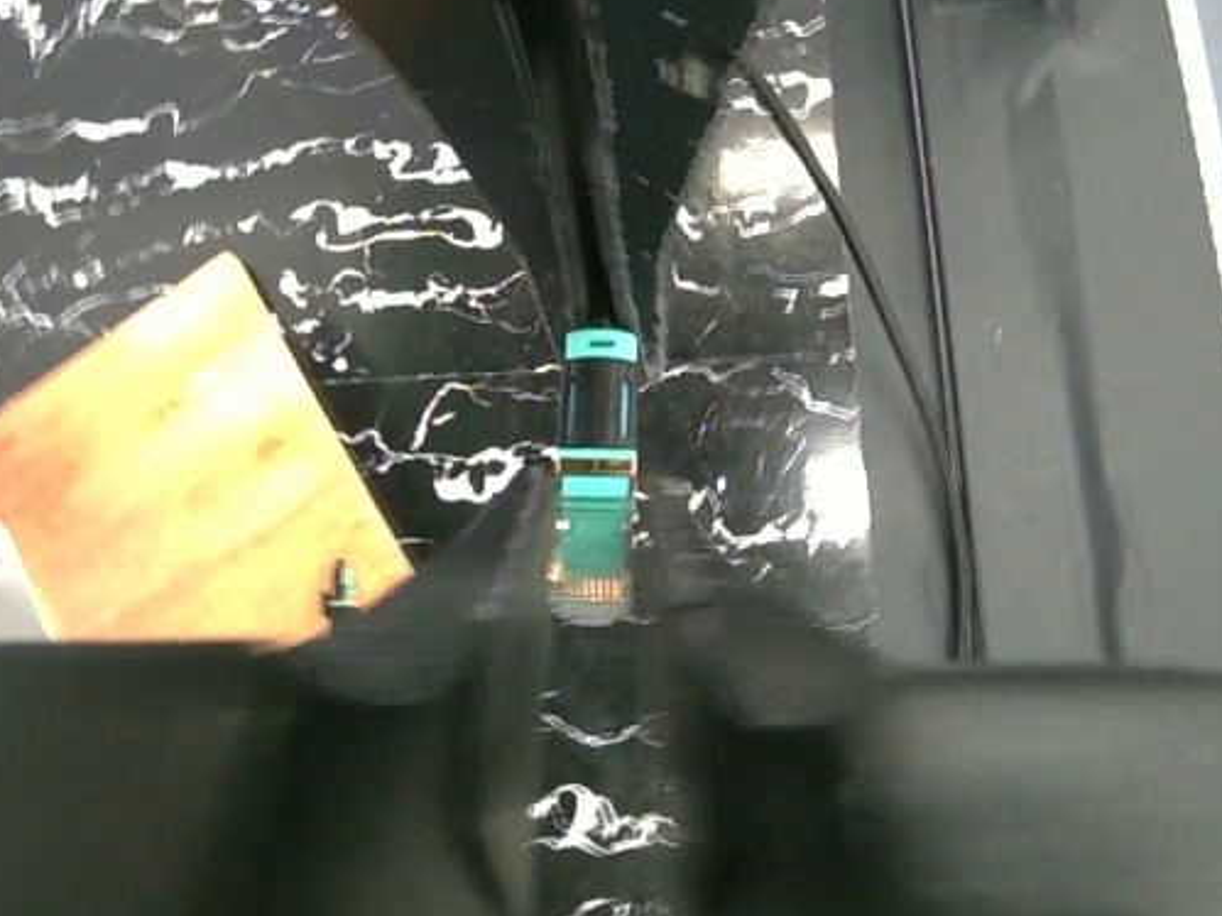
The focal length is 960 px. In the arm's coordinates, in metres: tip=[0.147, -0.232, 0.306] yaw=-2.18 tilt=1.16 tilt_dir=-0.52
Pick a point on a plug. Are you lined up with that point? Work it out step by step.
Plug: pixel (593, 495)
Spot straight below the gripper: (601, 504)
Gap right in the picture ≈ 0.001 m
Gap up in the picture ≈ 0.000 m
Picture right, in the arm's axes = (cos(yaw), sin(yaw)) = (cos(-2.18), sin(-2.18)) = (-0.572, -0.820)
Picture up, in the arm's axes = (-sin(yaw), cos(yaw)) = (0.820, -0.572)
Move = gap right × picture right + gap up × picture up = 0.001 × (-0.572, -0.820) + 0.000 × (0.820, -0.572) = (-0.001, -0.001) m
Goal = tip + move = (0.147, -0.232) + (-0.001, -0.001) = (0.146, -0.233) m
Distance to move = √((-0.001)² + (-0.001)²) = 0.001 m
Lined up (within 0.02 m)? 0.001 < 0.02, so yes
